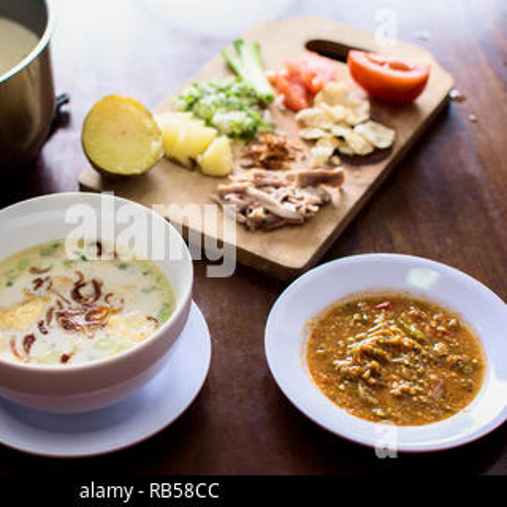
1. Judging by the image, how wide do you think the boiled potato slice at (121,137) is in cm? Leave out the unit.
5.5
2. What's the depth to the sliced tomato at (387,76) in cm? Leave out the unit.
92.1
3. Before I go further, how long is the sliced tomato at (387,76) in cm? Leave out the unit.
6.0
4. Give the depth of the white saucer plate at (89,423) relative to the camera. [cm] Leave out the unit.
68.0
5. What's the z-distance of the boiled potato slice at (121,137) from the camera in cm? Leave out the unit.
85.8
